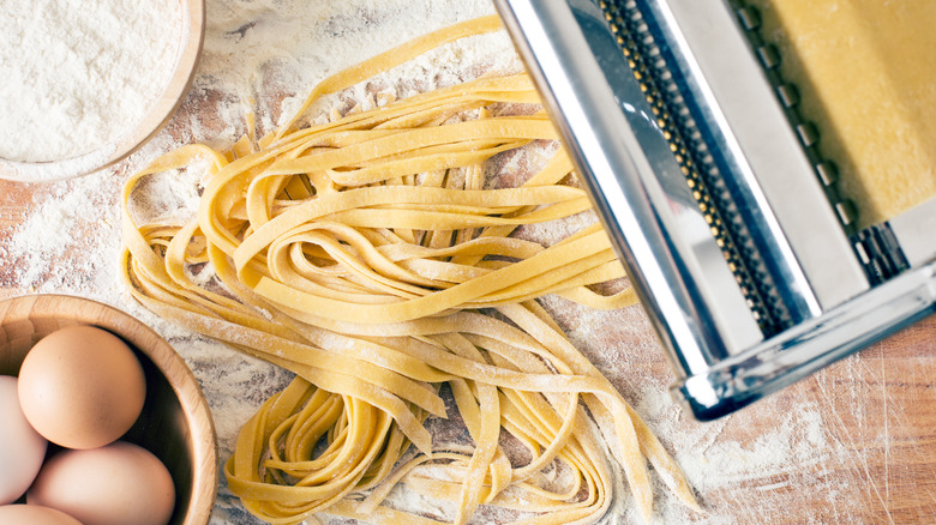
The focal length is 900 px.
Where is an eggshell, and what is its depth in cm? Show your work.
Location: (82, 387)
Opposite edges: (19, 378), (144, 397)
Apparent span = √((144 − 19)² + (397 − 378)²) = 126 px
Physical span ≈ 4.6 cm
Distance from the camera = focal length × physical span / apparent span = 900 × 4.6 / 126 = 32.9 cm
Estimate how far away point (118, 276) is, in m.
0.409
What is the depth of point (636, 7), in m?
0.265
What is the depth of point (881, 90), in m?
0.250
